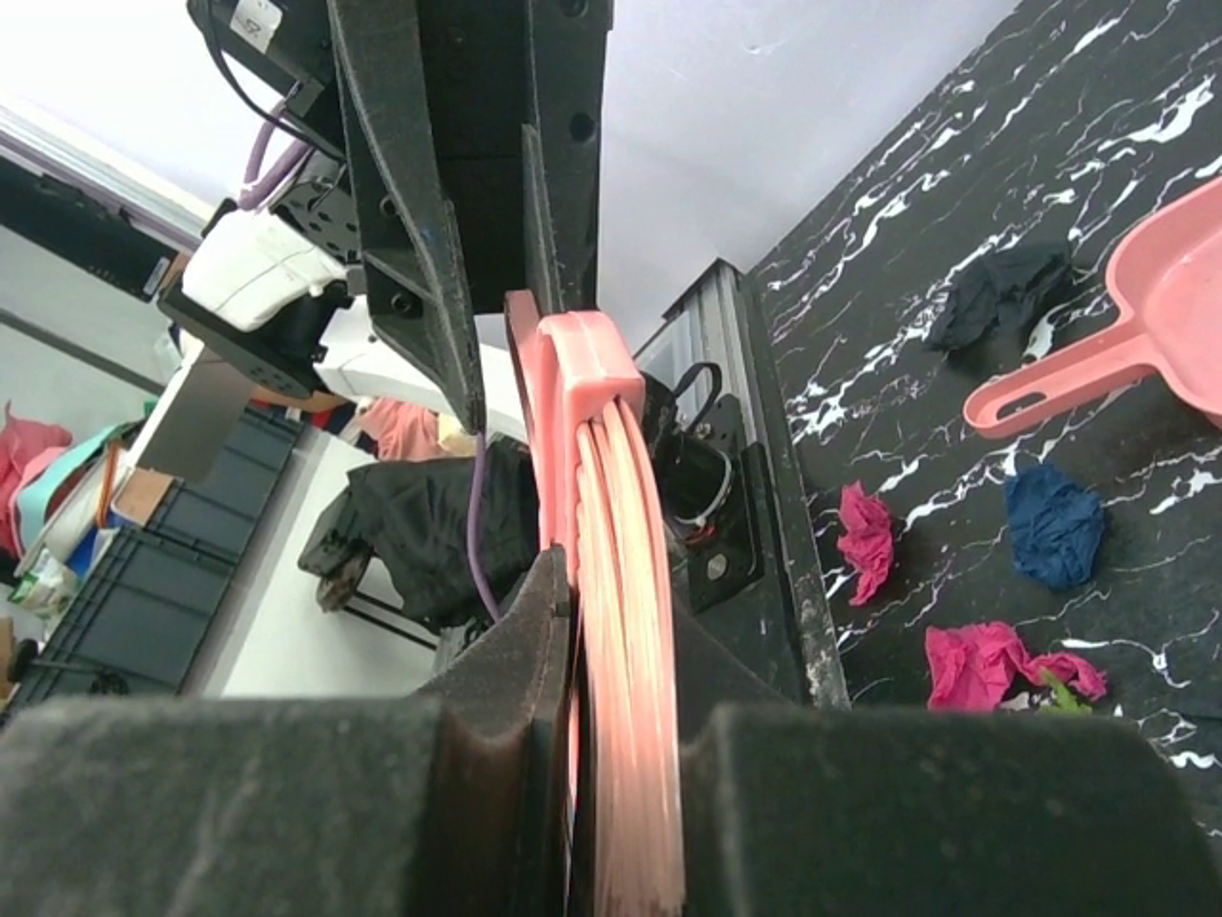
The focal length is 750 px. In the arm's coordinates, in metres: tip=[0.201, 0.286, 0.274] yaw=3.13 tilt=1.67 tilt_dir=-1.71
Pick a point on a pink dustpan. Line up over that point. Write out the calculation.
Pink dustpan: at (1165, 272)
Going straight down, the gripper lands at: (1205, 889)
Gap right in the image ≈ 0.132 m (as if seen from straight overhead; perspective puts the point's pixel left of the landing spot)
Gap up in the image ≈ 0.238 m
Image right, in the arm's axes = (cos(yaw), sin(yaw)) = (cos(3.13), sin(3.13)) = (-1.000, 0.012)
Image up, in the arm's axes = (-sin(yaw), cos(yaw)) = (-0.012, -1.000)
Move = gap right × image right + gap up × image up = 0.132 × (-1.000, 0.012) + 0.238 × (-0.012, -1.000) = (-0.135, -0.236) m
New position = tip + move = (0.201, 0.286) + (-0.135, -0.236) = (0.066, 0.050) m
Length of the move = √((-0.135)² + (-0.236)²) = 0.272 m
Lined up before the move (within 0.02 m)? 0.272 ≥ 0.02, so no
